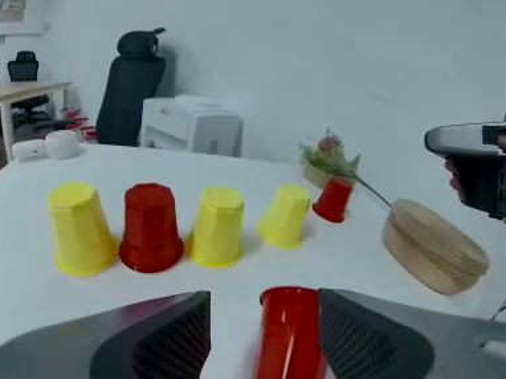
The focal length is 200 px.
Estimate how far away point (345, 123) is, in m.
0.698
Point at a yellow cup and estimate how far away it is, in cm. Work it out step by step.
Pixel: (212, 243)
Edge pixels: (213, 267), (215, 187)
Apparent size = √((215 - 213)² + (267 - 187)²) = 80 px
True size ≈ 9.1 cm
Distance from the camera = focal length × true size / apparent size = 200 × 9.1 / 80 = 22.8 cm
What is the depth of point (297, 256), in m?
0.279
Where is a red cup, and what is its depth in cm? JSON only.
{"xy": [151, 248], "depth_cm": 17.8}
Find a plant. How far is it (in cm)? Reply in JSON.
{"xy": [327, 157], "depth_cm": 54.2}
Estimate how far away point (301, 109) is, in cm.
74.8
